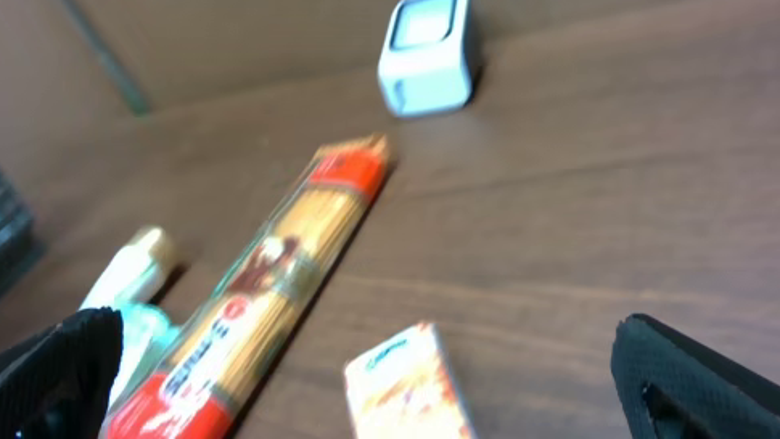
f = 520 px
Question: the move, not forward, that aims the claw at the orange-edged packet at x=184, y=406?
(1) right 4.1 inches, up 7.1 inches (2) right 4.1 inches, down 7.1 inches (3) left 4.1 inches, up 7.1 inches (4) left 4.1 inches, down 7.1 inches
Answer: 4

Question: How far is the white rounded scanner at x=430, y=61 from me, looking through this camera?
(1) 19.9 inches (2) 29.0 inches
Answer: 1

Question: For alignment with the white rounded scanner at x=430, y=61, what lateral step should the arm take?
(1) right 2.3 inches (2) left 2.3 inches
Answer: 1

